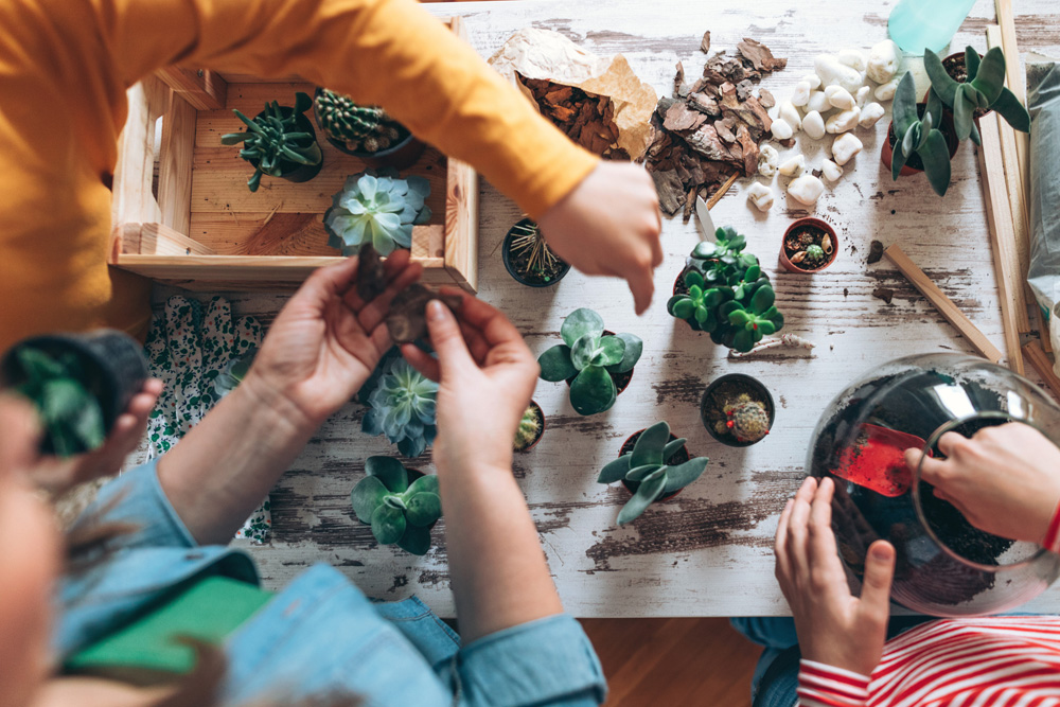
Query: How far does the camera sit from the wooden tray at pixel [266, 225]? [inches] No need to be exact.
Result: Roughly 23in
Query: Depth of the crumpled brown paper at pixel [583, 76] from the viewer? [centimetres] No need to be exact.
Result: Roughly 56cm
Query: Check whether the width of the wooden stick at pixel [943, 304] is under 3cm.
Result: Yes
